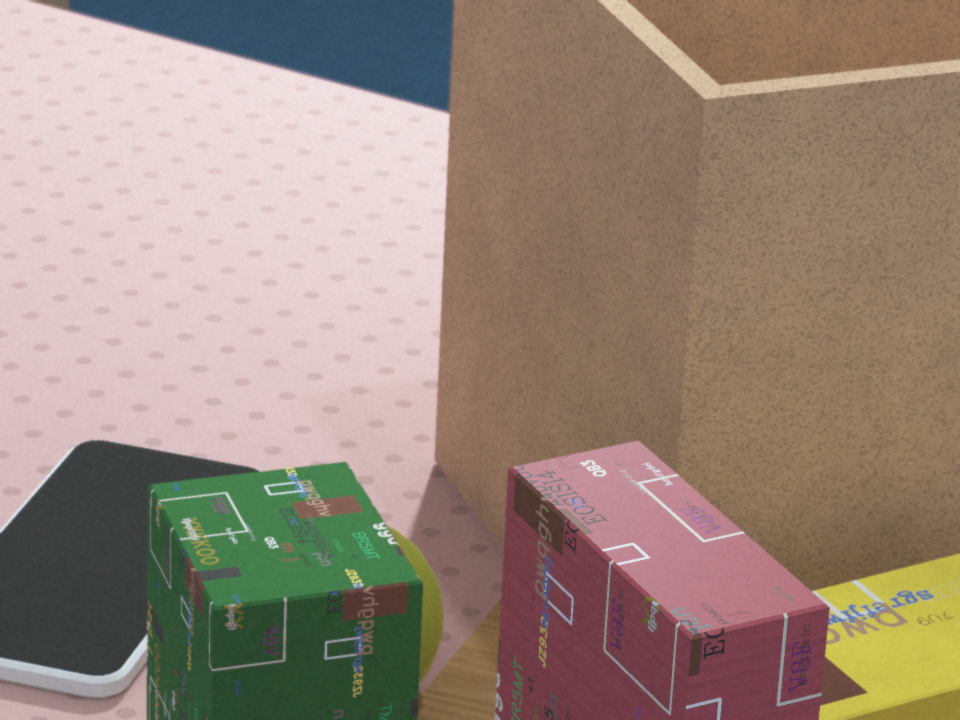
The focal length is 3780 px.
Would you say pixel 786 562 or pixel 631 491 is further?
pixel 786 562

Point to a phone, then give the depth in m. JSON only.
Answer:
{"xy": [85, 568], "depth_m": 1.252}

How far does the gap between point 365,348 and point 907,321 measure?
33.2 centimetres

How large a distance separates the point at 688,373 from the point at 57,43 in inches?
24.97

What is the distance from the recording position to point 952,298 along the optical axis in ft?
3.756

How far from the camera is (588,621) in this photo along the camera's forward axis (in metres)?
0.906

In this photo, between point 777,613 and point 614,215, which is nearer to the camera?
point 777,613

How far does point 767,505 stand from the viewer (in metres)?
1.154

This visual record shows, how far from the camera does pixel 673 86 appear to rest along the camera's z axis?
1102mm

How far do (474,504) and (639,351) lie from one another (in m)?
0.175

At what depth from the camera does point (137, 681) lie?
120.6 centimetres

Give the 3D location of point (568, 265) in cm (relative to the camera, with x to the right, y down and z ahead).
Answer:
(2.8, -3.0, 119.9)

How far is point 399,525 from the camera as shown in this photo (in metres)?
1.305

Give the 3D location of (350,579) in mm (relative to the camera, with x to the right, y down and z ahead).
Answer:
(-35, 59, 1023)

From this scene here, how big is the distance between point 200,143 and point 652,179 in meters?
0.498

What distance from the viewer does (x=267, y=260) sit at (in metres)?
1.492

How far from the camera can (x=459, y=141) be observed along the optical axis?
128.0 cm

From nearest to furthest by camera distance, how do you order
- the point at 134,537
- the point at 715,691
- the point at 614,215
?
the point at 715,691 → the point at 614,215 → the point at 134,537
